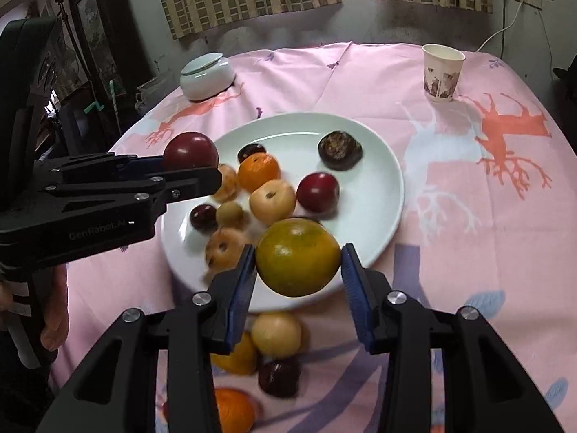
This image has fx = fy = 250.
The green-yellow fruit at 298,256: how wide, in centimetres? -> ~3.7cm
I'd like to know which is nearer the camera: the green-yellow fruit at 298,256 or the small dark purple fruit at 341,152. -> the green-yellow fruit
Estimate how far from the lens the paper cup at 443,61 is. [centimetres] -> ~29.2cm
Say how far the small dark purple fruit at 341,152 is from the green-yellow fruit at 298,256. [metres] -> ~0.181m
